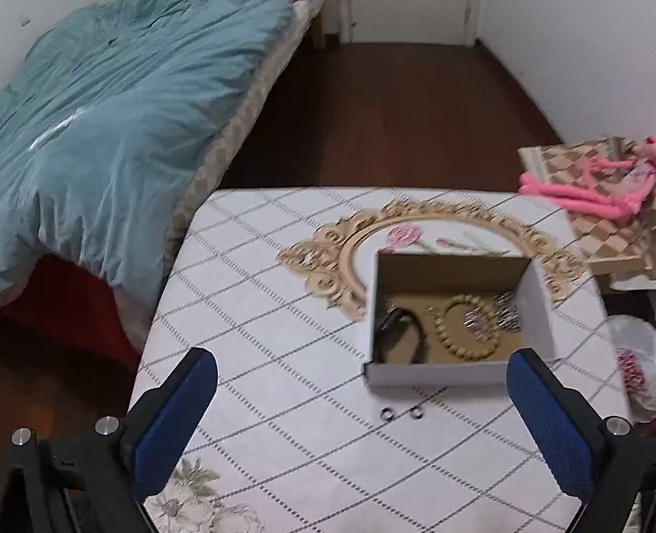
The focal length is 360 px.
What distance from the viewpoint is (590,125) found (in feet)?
3.067

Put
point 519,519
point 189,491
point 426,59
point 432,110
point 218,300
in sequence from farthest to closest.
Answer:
point 426,59 > point 432,110 > point 218,300 > point 189,491 > point 519,519

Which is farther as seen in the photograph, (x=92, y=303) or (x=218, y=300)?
(x=92, y=303)

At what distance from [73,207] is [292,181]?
91.6cm

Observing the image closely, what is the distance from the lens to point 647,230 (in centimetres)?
65.2

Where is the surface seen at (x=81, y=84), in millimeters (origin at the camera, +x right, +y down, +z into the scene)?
(-724, -499, 734)

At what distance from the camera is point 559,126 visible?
116.6cm

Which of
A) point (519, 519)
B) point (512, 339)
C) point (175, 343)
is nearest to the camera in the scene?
point (519, 519)

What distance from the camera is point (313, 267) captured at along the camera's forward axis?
1.445 ft

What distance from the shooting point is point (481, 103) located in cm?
149.8

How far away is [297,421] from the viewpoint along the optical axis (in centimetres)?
33.0

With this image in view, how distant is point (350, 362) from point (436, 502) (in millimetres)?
172

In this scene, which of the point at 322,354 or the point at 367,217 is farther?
the point at 367,217

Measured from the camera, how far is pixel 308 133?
4.607 ft

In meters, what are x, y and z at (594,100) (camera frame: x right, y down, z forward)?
(0.919, -0.574, 0.875)

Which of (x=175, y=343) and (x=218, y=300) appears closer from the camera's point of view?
(x=175, y=343)

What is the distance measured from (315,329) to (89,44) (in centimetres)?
178.9

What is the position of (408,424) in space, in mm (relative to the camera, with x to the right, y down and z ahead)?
(75, 156, 317)

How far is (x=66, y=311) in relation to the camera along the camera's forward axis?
0.527 meters

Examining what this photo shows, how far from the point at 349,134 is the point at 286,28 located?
0.509 m

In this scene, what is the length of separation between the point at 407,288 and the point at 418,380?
0.380 ft

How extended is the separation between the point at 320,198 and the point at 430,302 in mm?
224

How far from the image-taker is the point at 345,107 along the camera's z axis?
4.976 ft
